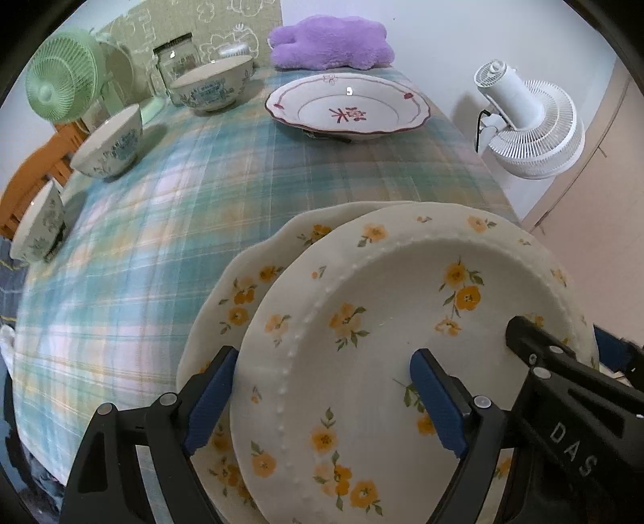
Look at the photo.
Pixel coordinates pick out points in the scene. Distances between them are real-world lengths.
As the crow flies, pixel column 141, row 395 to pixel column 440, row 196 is 282 mm.
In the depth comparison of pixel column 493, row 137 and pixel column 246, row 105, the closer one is pixel column 246, row 105.
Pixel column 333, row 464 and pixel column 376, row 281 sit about 92 mm from each other.
